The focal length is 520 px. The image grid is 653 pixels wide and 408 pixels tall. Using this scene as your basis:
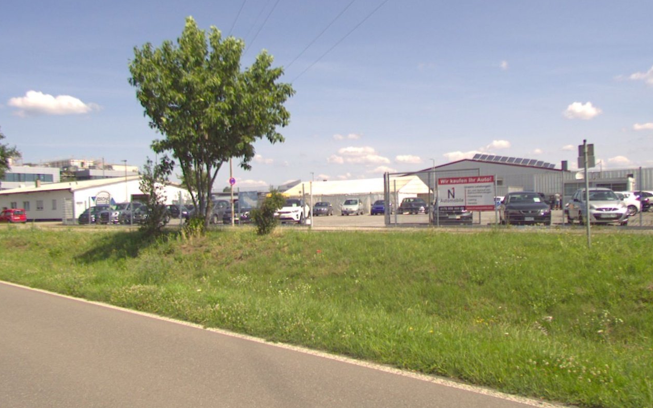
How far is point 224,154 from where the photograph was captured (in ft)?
50.5

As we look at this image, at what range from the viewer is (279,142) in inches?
654

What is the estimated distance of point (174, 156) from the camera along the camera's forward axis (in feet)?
48.6

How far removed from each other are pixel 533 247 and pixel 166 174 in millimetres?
10335

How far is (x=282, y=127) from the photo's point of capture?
16.8m

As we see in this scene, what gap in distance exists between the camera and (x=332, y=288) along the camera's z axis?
9.57m

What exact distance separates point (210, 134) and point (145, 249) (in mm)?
4079

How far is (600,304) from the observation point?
691cm

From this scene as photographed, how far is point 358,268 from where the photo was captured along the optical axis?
9992 millimetres

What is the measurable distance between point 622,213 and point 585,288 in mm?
14360

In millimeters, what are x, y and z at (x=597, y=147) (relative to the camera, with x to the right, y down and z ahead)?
(4735, -952, 9046)

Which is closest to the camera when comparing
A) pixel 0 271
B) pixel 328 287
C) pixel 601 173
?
pixel 328 287

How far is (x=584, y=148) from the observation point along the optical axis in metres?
9.10

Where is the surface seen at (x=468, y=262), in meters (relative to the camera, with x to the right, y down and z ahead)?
(2.49, 1.00, 9.03)

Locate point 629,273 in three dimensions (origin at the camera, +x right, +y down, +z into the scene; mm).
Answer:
(4271, 961, 7269)

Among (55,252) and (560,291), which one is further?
(55,252)

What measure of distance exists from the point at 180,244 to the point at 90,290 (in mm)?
5487

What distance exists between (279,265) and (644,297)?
7.19 meters

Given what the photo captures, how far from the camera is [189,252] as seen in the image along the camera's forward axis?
14578 millimetres

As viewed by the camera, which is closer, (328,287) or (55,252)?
(328,287)

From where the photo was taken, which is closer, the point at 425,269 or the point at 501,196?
the point at 425,269

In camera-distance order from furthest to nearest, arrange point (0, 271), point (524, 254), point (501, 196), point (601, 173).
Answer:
point (601, 173) → point (501, 196) → point (0, 271) → point (524, 254)

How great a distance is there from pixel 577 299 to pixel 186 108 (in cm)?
1217
